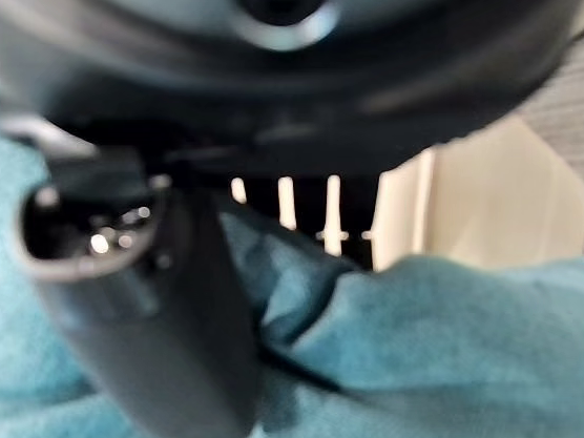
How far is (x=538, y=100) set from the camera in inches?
26.67

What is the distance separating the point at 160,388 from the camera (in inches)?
3.09

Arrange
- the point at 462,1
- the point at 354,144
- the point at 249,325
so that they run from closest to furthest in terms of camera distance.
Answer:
the point at 462,1, the point at 354,144, the point at 249,325

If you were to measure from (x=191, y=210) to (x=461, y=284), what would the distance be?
0.304 feet

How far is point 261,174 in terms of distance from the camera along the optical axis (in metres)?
0.077

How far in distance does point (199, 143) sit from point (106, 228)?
0.092 ft

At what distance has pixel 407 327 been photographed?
0.327ft

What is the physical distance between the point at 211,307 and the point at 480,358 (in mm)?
91

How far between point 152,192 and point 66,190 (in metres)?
0.016

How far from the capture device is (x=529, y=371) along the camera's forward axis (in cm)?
10.2

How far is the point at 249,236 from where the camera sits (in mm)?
102

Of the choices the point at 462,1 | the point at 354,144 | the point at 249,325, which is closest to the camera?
the point at 462,1

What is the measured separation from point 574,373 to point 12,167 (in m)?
0.175

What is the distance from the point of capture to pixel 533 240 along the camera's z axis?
409 millimetres

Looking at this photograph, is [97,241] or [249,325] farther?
[249,325]

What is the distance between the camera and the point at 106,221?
0.234 ft

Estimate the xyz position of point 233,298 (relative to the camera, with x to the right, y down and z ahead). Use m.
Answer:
(-0.016, 0.022, 0.085)

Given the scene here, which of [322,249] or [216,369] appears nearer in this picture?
[216,369]

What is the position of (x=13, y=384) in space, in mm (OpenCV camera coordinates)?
(-81, 48, 91)

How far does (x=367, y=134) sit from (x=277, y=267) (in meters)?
0.052

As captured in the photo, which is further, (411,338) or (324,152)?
(411,338)

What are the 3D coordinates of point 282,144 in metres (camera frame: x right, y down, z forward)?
(-0.002, -0.015, 0.065)

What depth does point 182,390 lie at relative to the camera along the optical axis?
0.263ft
